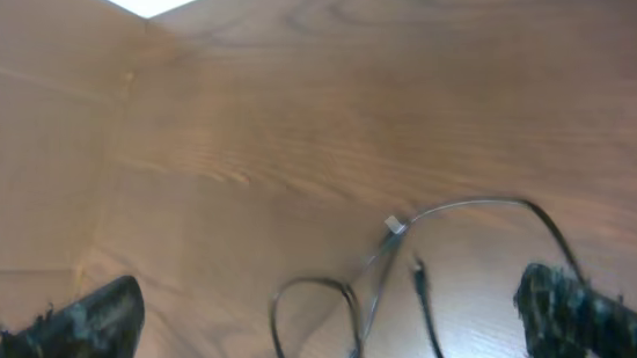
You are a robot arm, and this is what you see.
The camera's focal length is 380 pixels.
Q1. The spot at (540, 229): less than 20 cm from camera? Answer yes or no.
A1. No

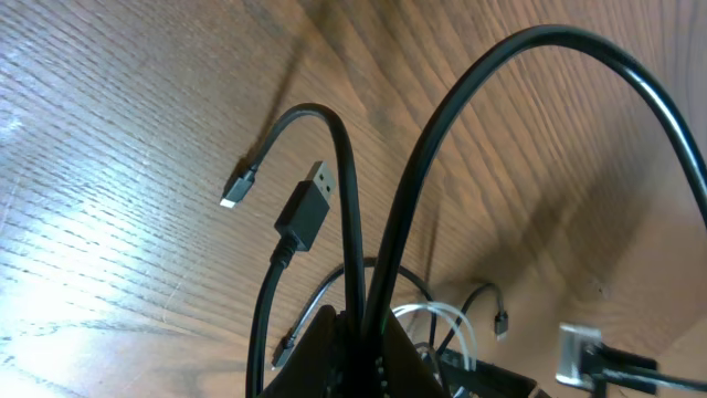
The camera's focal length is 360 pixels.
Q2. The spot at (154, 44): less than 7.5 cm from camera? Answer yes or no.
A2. No

